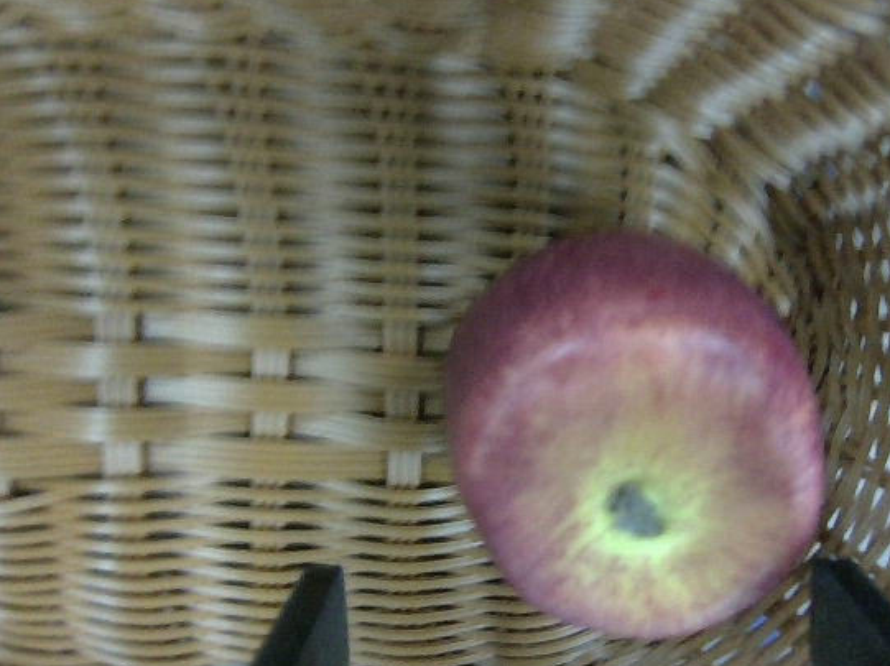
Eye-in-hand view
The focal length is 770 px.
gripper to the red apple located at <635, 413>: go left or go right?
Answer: right
